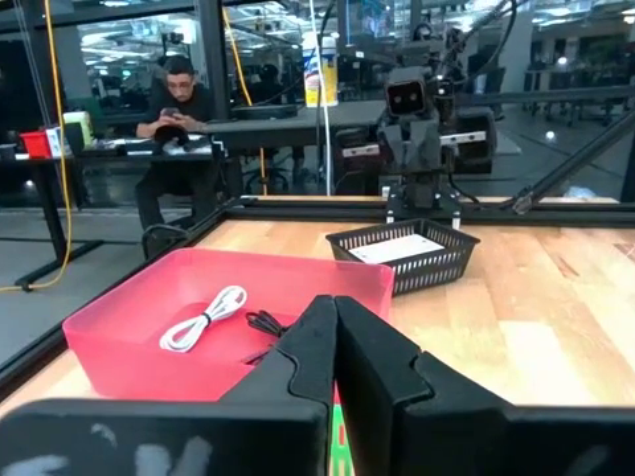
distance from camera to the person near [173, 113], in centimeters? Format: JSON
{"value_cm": 231.6}

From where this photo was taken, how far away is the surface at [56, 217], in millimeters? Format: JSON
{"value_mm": 2655}

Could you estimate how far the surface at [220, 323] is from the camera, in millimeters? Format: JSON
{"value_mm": 460}

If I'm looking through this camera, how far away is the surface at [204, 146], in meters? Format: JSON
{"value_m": 2.075}

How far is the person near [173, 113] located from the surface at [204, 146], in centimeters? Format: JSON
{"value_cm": 41.4}

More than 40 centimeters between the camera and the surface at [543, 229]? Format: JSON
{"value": true}

